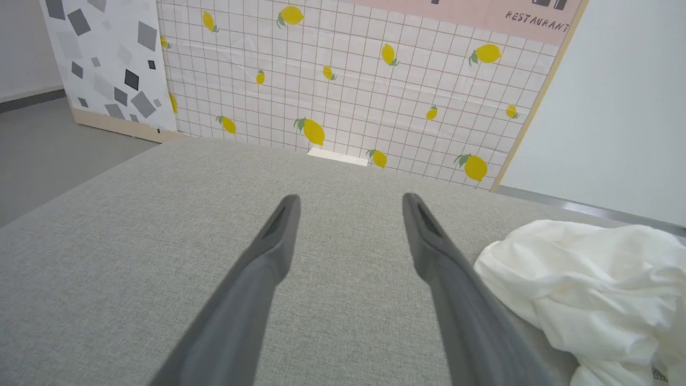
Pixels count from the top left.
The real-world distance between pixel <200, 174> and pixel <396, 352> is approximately 31.7 centimeters.
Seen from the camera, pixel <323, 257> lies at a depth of 25.5 centimeters.
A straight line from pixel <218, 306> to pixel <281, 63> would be 91.8 centimeters long.
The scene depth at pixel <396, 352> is 19.1 centimeters.
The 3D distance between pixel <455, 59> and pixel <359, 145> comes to 39.8 centimeters.
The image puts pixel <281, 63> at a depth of 85.6 centimeters.
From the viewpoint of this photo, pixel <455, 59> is 76.1 centimeters away.
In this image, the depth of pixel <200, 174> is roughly 35.5 centimeters.
